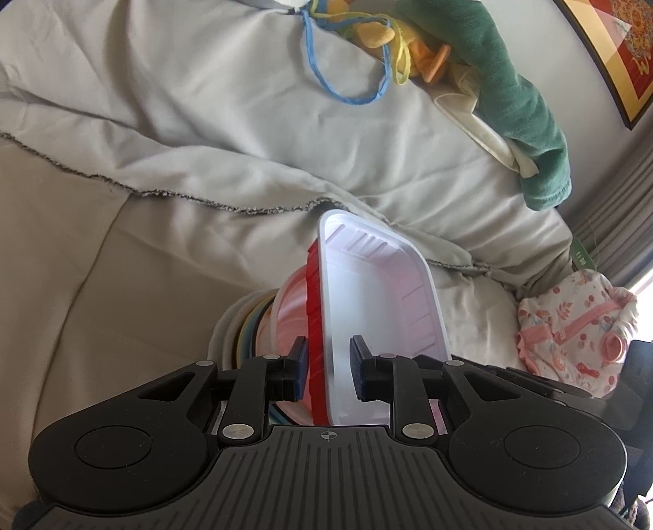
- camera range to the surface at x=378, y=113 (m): 0.471
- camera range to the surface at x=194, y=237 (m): 0.365
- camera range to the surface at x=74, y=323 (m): 0.230
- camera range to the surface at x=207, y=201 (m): 0.405
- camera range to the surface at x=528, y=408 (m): 0.060
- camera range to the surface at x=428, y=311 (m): 0.221
